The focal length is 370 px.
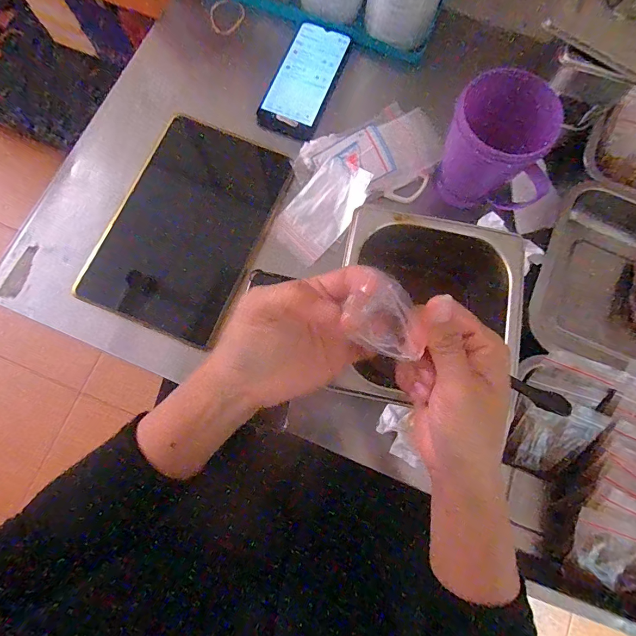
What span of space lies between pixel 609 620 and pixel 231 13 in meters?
0.803

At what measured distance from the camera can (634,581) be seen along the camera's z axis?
0.332 meters

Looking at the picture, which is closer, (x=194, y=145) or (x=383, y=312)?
(x=383, y=312)

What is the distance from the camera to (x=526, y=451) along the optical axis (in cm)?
36.7

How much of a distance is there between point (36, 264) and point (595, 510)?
64.0cm

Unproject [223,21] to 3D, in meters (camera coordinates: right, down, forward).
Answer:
(-0.129, -0.408, 0.513)

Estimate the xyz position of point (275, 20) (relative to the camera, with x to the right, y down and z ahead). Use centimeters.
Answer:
(-5.9, -41.4, 51.9)

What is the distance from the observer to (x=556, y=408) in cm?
28.0

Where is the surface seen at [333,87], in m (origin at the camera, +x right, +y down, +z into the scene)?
(0.021, -0.311, 0.502)

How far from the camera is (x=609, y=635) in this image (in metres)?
1.129

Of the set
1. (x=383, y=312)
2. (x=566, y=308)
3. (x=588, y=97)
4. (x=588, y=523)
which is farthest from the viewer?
(x=566, y=308)

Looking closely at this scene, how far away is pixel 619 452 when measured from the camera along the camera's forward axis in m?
0.347

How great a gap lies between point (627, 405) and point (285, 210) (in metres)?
0.412

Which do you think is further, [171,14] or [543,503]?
[171,14]

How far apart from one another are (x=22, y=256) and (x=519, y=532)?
2.046 ft

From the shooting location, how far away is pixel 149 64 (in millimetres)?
480

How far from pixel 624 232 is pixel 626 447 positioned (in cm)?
25.1

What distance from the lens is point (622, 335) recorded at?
440 millimetres

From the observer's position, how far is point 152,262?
0.465 meters

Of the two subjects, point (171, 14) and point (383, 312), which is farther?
point (171, 14)

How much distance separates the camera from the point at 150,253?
46.1 centimetres

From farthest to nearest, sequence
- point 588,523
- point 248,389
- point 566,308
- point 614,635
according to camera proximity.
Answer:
point 614,635 > point 566,308 > point 588,523 > point 248,389

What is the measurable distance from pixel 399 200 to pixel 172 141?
0.952 feet
